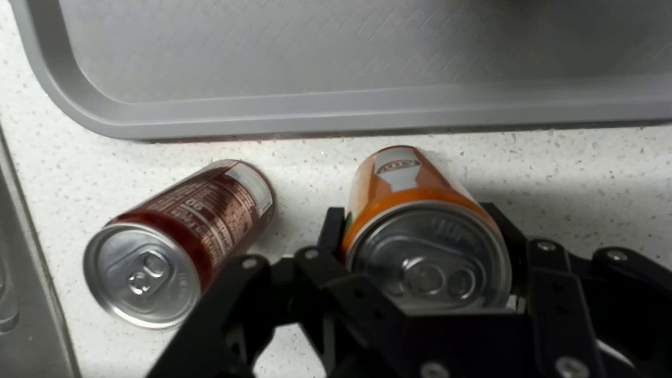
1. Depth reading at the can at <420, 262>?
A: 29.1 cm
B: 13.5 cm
B
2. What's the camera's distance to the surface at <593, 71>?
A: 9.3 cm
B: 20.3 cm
B
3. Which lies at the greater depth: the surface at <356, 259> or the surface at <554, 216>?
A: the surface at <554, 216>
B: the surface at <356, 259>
A
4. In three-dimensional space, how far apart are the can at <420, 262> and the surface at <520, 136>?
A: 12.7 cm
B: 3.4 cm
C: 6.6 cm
A
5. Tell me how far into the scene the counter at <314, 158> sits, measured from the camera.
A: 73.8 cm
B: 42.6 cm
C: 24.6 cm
C
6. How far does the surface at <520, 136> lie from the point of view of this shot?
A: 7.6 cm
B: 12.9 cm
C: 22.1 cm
C
